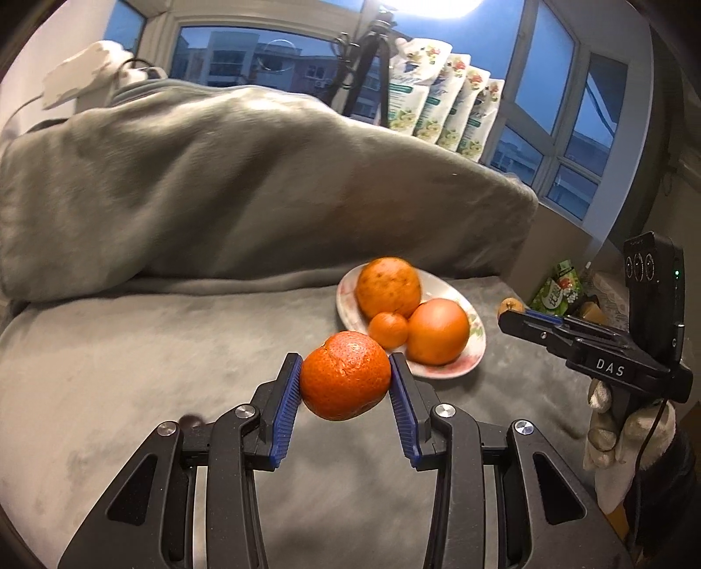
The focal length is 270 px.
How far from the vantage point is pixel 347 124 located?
22.9 centimetres

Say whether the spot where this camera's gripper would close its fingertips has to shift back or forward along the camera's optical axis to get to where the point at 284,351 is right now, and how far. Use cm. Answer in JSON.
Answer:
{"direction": "forward", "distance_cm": 10.8}

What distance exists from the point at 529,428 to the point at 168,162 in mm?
281

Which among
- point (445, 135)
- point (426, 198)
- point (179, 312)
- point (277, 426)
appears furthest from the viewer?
point (445, 135)

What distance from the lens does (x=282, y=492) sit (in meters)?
0.140

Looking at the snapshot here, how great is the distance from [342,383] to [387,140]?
0.825ft

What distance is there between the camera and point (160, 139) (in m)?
0.154

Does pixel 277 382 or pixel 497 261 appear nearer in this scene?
pixel 277 382

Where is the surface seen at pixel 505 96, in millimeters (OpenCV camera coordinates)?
(873, -1059, 987)

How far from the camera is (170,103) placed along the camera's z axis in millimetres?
151

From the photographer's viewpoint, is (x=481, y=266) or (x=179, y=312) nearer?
(x=179, y=312)

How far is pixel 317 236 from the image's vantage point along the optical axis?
0.289m

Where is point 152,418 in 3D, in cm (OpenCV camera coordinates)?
(-14.6, 9.6, 14.8)

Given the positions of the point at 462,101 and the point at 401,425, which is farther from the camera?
the point at 462,101

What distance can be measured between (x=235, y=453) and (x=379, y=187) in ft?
0.900

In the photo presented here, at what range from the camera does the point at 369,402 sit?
0.099 metres

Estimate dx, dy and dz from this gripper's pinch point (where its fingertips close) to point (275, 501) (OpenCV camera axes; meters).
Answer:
(-0.046, 0.105, 0.003)

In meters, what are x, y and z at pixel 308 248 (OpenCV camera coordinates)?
(-0.041, -0.048, 0.298)

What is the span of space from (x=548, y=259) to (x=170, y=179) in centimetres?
83.5

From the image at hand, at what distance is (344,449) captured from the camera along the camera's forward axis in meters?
0.179

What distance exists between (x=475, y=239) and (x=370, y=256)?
0.623 feet

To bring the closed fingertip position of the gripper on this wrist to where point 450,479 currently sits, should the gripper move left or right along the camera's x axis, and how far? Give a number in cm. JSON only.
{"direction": "right", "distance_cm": 2.5}

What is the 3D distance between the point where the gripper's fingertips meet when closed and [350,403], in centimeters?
3.6

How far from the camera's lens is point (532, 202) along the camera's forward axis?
0.398m

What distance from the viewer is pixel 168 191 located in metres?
0.185

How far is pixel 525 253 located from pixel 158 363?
0.694m

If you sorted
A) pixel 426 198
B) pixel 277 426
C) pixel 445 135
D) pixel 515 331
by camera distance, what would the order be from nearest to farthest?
pixel 277 426 → pixel 515 331 → pixel 426 198 → pixel 445 135
